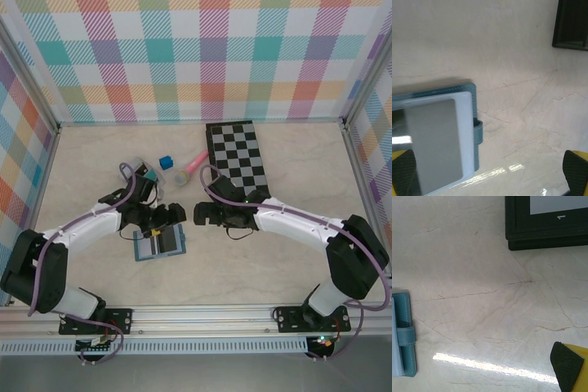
Tell the distance of the fingers tips to the holder @ (404, 332). Tell me briefly. approx 129 mm
